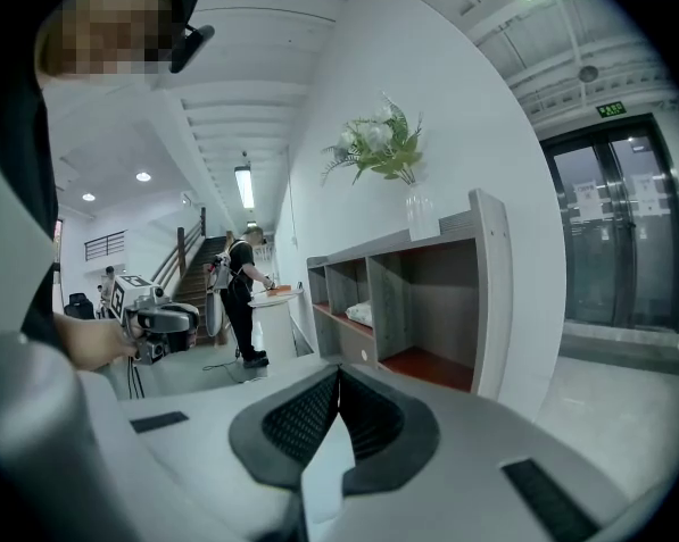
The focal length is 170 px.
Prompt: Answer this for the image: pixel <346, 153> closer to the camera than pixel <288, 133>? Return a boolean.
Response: true

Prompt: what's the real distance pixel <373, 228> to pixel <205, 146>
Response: 233.1 cm

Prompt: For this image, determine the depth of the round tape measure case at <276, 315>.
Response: not in the image

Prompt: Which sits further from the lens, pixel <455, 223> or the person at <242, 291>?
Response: the person at <242, 291>

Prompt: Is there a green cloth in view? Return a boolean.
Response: false

